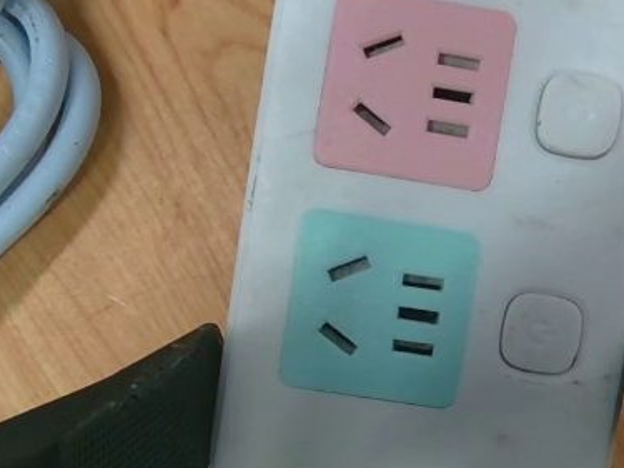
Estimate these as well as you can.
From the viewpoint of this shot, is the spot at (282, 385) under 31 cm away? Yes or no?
Yes.
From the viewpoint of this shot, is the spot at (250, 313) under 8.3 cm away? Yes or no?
No.
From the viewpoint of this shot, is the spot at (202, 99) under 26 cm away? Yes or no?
Yes.
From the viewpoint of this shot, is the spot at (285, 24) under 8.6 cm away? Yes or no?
No.
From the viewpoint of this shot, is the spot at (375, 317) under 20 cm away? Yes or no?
Yes.
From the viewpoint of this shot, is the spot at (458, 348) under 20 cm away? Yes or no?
Yes.
